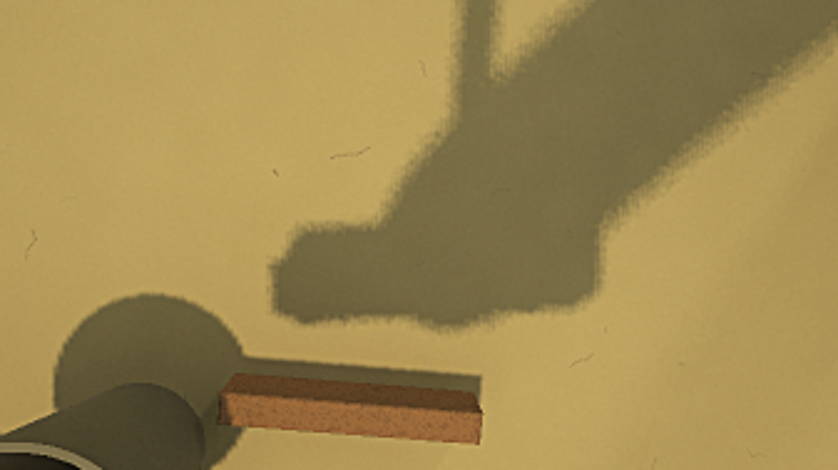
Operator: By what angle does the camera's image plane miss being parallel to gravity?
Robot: 85 deg.
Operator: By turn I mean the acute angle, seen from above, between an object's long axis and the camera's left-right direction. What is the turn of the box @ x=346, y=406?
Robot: 5 deg.
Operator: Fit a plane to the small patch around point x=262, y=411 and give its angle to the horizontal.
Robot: 1 deg.
